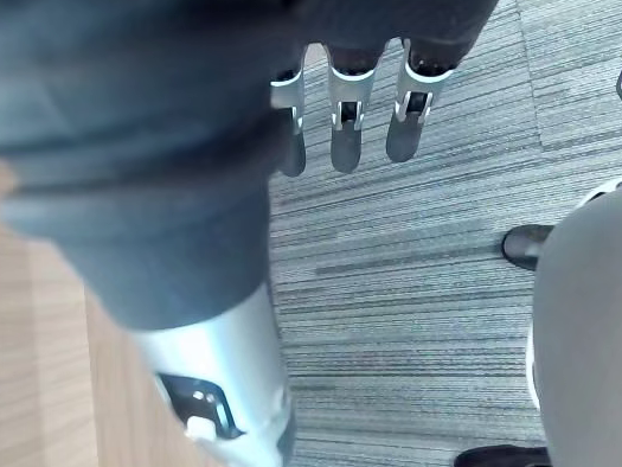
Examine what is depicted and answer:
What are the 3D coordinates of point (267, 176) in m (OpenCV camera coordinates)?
(-0.008, -0.010, 0.064)

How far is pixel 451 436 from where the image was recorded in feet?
1.915

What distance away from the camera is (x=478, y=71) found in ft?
1.972

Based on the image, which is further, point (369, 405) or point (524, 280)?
point (369, 405)

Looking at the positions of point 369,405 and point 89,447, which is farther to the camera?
point 89,447

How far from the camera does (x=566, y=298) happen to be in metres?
0.127

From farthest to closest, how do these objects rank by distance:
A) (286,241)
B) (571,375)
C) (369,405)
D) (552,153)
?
(286,241)
(369,405)
(552,153)
(571,375)

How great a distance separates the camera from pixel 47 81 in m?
0.043

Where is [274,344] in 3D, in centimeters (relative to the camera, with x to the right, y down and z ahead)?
(-0.8, 2.4, 7.6)

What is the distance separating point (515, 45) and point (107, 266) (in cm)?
69.5

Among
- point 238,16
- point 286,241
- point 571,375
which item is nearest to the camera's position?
point 238,16

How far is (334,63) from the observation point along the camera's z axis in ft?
0.405

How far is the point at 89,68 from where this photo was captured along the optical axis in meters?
0.044

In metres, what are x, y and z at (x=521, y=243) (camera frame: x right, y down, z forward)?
(0.316, 0.016, 0.548)

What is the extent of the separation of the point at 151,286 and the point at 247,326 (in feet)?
0.063

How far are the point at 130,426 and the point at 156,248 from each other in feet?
3.020

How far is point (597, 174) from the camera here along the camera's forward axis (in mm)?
529

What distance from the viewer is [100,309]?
83.5 centimetres

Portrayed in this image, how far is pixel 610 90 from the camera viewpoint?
1.734 ft

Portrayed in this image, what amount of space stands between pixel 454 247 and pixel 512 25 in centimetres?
35.6

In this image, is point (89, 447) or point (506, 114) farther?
point (89, 447)

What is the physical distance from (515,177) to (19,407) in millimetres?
1013

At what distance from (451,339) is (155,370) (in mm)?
601
